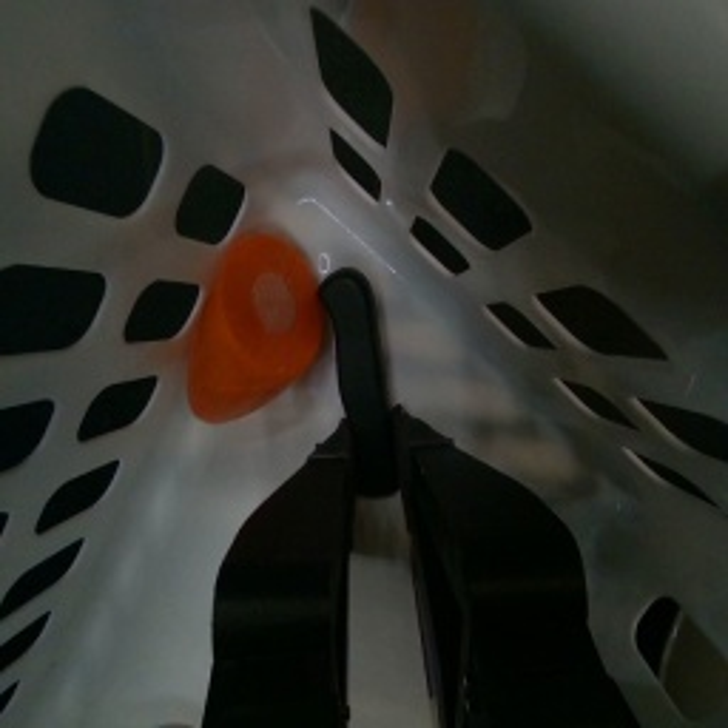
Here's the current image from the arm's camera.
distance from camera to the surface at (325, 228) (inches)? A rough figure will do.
6in.
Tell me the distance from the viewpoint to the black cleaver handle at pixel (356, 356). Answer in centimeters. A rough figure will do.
13cm.
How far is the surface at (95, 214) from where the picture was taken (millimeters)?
89mm.
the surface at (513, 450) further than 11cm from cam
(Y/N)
Y.
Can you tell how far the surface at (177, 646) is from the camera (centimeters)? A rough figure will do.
17cm.
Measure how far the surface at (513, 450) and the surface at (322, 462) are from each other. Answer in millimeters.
71mm.
